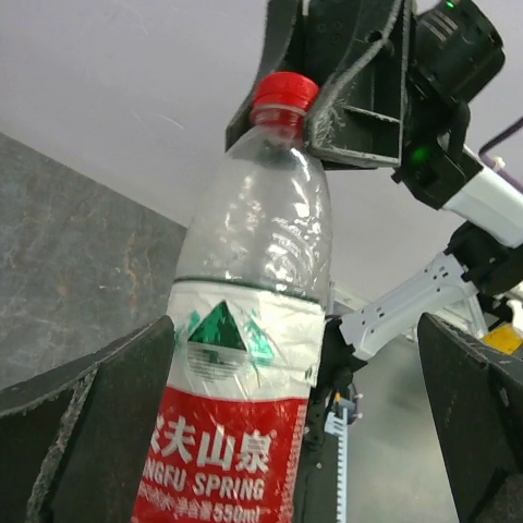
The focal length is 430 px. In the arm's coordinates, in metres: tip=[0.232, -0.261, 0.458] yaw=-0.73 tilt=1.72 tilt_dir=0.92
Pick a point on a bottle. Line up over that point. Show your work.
Bottle: pixel (252, 288)
Going straight down, the gripper lands at: (288, 324)
Error right in the picture ≈ -0.016 m
Error up in the picture ≈ 0.009 m
Picture right, in the arm's axes = (cos(yaw), sin(yaw)) = (cos(-0.73), sin(-0.73)) = (0.745, -0.667)
Picture up, in the arm's axes = (-sin(yaw), cos(yaw)) = (0.667, 0.745)
Move = error right * picture right + error up * picture up = -0.016 * (0.745, -0.667) + 0.009 * (0.667, 0.745) = (-0.006, 0.017) m
New position = tip + move = (0.232, -0.261) + (-0.006, 0.017) = (0.226, -0.244) m
Distance to move = sqrt((-0.006)^2 + 0.017^2) = 0.018 m
Lined up already (within 0.02 m)? 0.018 < 0.02, so yes
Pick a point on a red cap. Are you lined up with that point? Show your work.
Red cap: pixel (283, 87)
Going straight down, the gripper lands at: (288, 324)
Error right in the picture ≈ -0.027 m
Error up in the picture ≈ 0.091 m
Picture right, in the arm's axes = (cos(yaw), sin(yaw)) = (cos(-0.73), sin(-0.73)) = (0.745, -0.667)
Picture up, in the arm's axes = (-sin(yaw), cos(yaw)) = (0.667, 0.745)
Move = error right * picture right + error up * picture up = -0.027 * (0.745, -0.667) + 0.091 * (0.667, 0.745) = (0.041, 0.086) m
New position = tip + move = (0.232, -0.261) + (0.041, 0.086) = (0.273, -0.175) m
Distance to move = sqrt(0.041^2 + 0.086^2) = 0.095 m
Lined up (within 0.02 m)? 0.095 >= 0.02, so no
